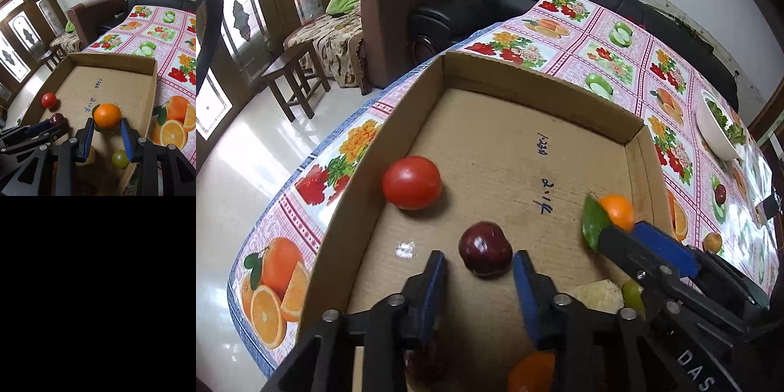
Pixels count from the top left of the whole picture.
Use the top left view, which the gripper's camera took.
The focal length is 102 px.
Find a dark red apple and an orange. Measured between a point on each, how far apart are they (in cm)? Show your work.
Dark red apple: at (56, 119), depth ~ 14.8 cm
Orange: at (107, 115), depth ~ 11.1 cm
Gap in the image plane ~ 8.3 cm
Depth gap = 14.8 - 11.1 = 3.7 cm
Straight-line distance = sqrt(gap in the image plane**2 + depth gap**2) = sqrt(8.3**2 + 3.7**2) = 9.1 cm
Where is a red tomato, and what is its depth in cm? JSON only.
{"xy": [49, 100], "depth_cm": 17.5}
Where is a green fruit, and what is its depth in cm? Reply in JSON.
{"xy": [120, 159], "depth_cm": 10.0}
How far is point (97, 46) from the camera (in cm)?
28.8
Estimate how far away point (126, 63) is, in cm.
18.3
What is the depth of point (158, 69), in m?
0.18
